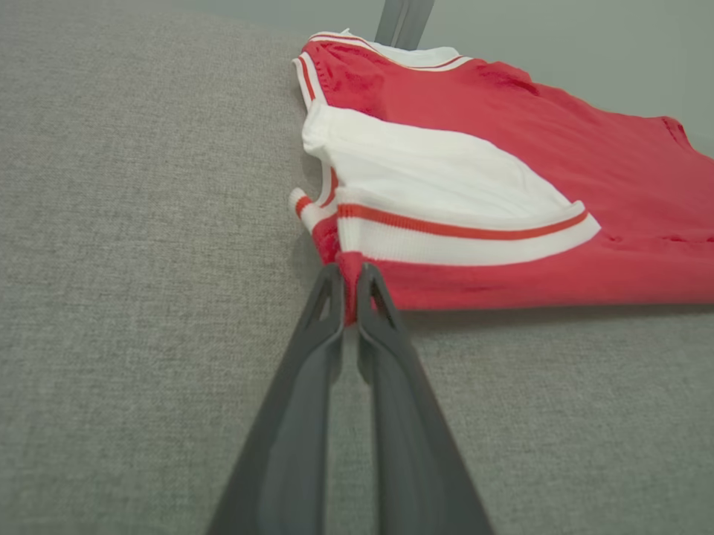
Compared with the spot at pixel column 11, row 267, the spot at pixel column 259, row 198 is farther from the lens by 4.8 cm.
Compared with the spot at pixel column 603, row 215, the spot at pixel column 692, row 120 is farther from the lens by 62.8 cm.
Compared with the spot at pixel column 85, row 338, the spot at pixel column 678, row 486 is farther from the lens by 3.4 cm.
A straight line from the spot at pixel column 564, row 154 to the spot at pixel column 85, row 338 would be 29.7 cm long.
